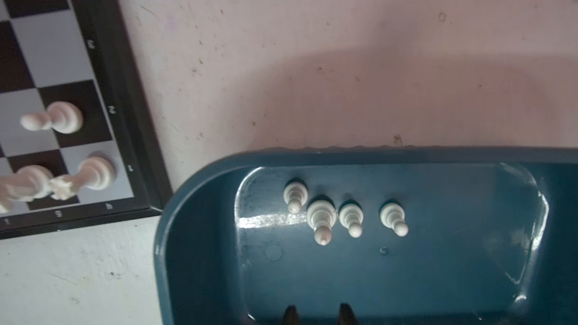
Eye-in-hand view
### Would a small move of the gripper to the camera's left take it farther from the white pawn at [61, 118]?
no

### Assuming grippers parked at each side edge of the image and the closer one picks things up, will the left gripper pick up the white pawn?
yes

